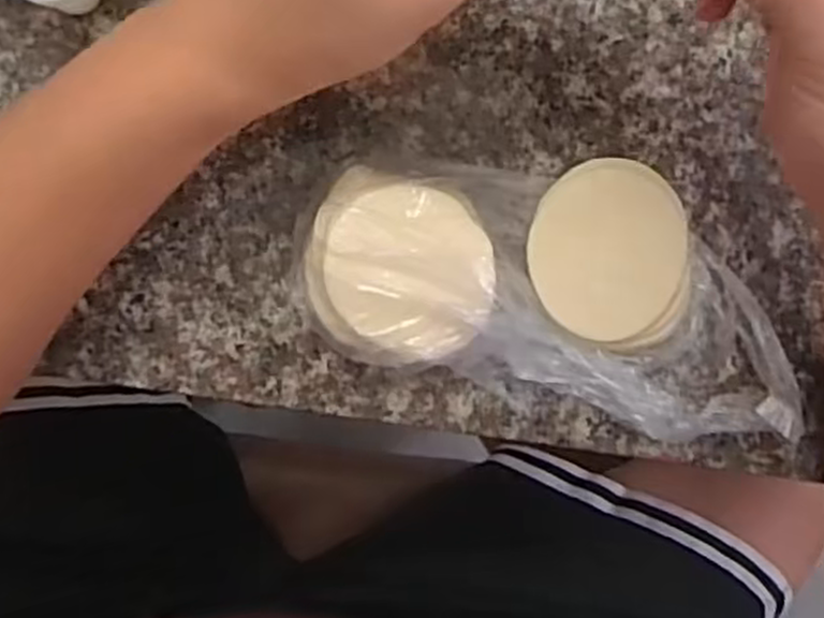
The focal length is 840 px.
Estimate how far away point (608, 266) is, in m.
0.339
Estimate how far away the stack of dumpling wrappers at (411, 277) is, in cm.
33.0
